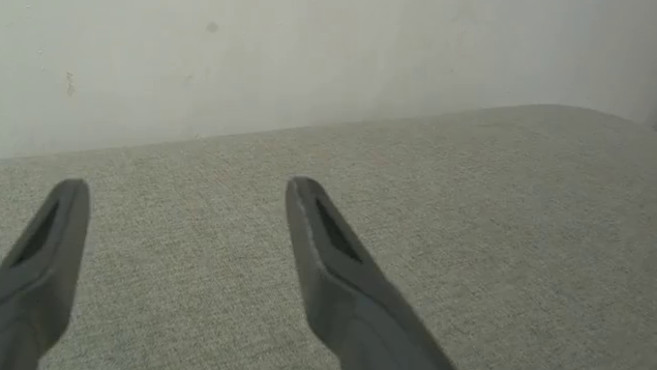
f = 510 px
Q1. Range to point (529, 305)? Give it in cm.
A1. about 23.1 cm

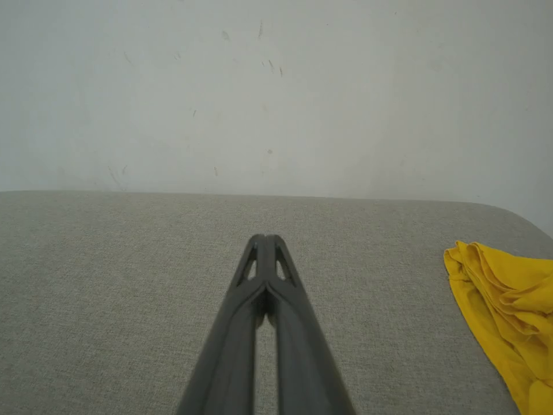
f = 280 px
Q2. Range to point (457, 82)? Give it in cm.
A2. about 49.6 cm

